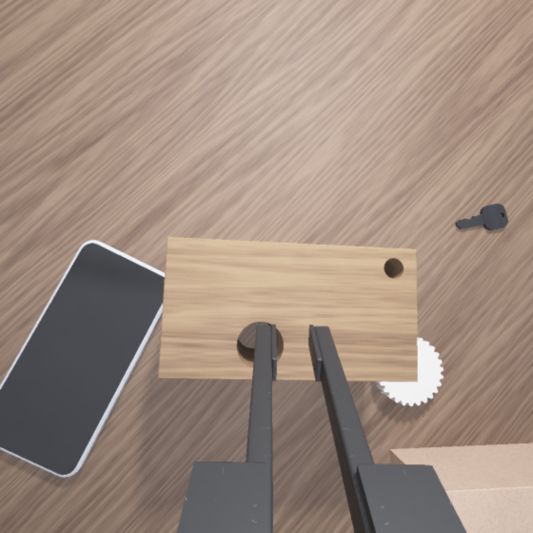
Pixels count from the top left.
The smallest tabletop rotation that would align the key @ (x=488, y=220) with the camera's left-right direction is 11°.
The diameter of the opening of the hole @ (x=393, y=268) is 1.1cm.
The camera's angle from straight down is 8°.
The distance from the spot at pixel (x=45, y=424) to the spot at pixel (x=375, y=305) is 21.9cm.
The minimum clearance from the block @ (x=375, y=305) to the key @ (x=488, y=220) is 8.0cm.
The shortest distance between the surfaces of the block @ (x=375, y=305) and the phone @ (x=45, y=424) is 0.8cm.
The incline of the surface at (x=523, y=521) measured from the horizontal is 0°.
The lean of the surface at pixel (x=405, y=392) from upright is 90°.
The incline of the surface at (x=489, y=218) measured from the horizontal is 1°.
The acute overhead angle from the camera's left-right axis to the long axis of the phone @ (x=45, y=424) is 64°.
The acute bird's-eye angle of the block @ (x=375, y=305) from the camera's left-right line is 2°.
